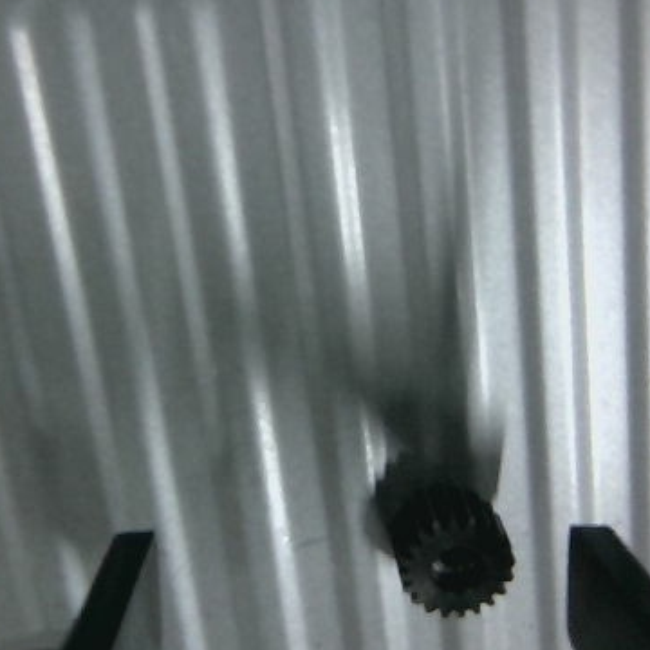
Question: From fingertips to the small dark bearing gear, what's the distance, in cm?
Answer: Roughly 2.0 cm.

